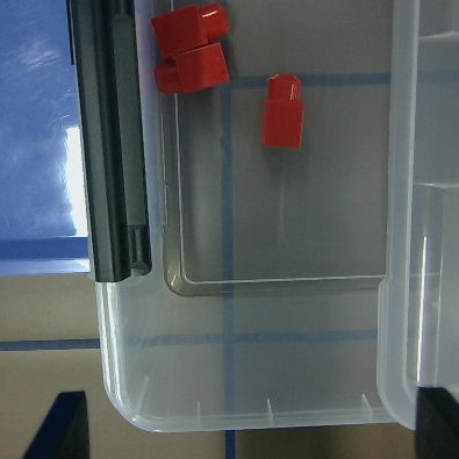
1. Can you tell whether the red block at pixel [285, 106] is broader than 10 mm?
yep
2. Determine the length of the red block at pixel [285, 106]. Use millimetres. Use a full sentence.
The maximum extent of the red block at pixel [285, 106] is roughly 59 mm.
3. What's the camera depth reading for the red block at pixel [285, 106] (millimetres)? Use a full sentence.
The distance from the camera to the red block at pixel [285, 106] comes out to 428 mm.
